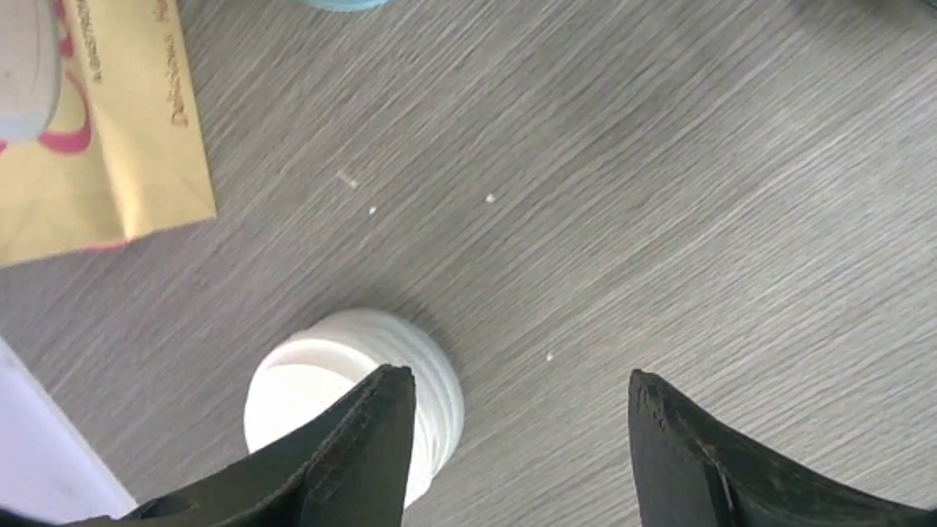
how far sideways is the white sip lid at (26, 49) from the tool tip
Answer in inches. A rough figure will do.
To be in line with the white sip lid at (26, 49), the fingertips should slide 7 inches to the left.
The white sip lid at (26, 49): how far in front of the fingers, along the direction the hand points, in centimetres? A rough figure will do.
In the pointing direction, the distance still to close between the jaws and the white sip lid at (26, 49) is 13 centimetres.
